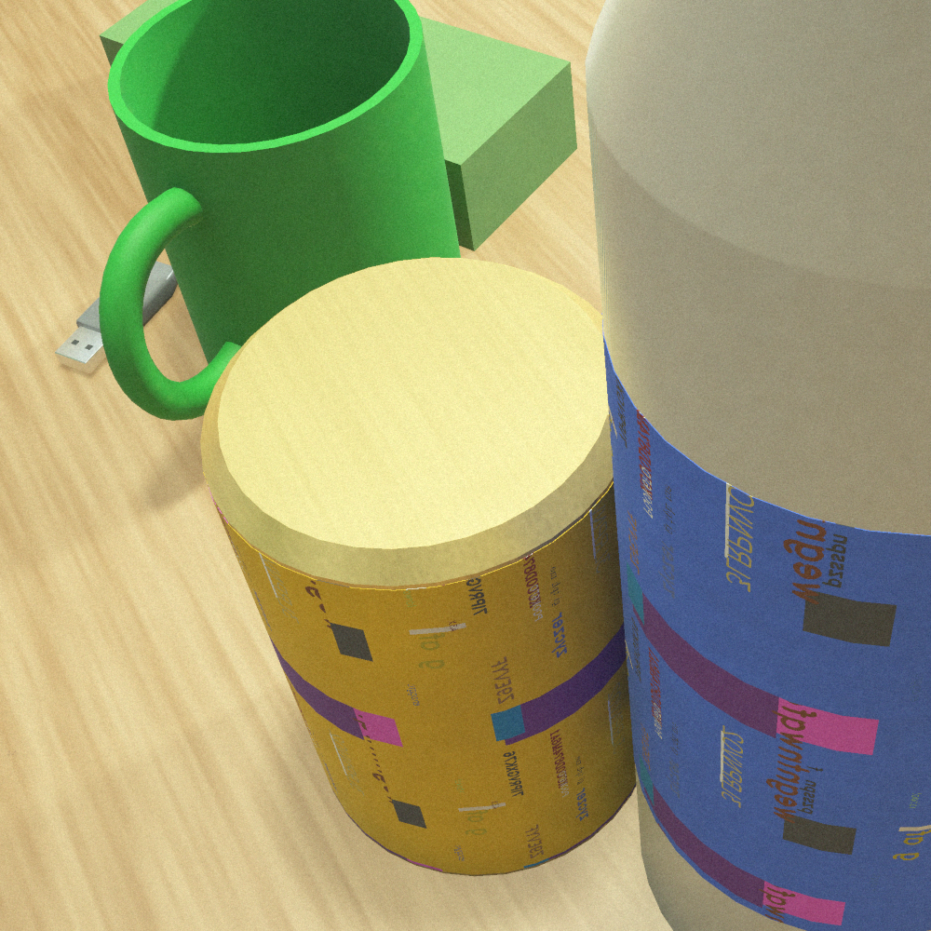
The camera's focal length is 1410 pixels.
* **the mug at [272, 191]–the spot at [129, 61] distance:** 2.3 in
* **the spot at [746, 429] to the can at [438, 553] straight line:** 2.8 in
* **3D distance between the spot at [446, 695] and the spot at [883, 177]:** 5.3 in
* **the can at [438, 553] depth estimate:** 8.4 in
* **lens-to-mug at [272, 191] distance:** 12.8 in
